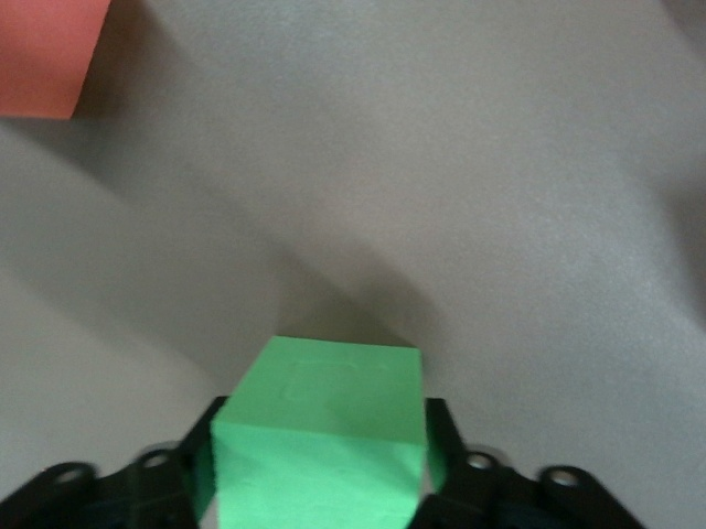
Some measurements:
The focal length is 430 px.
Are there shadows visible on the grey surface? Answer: Yes, there are.
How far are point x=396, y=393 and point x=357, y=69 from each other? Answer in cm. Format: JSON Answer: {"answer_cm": 11.1}
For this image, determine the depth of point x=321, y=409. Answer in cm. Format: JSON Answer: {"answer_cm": 12.7}
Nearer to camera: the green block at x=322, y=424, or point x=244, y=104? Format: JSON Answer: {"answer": "green block at x=322, y=424"}
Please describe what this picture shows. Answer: A black gripper holds a bright green block above a plain grey surface, with part of a red object visible in the upper left corner.
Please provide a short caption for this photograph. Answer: Green block between black gripper fingers
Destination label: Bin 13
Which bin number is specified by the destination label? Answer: Bin 13
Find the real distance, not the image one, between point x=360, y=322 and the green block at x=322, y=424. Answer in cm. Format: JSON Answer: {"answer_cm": 5.9}
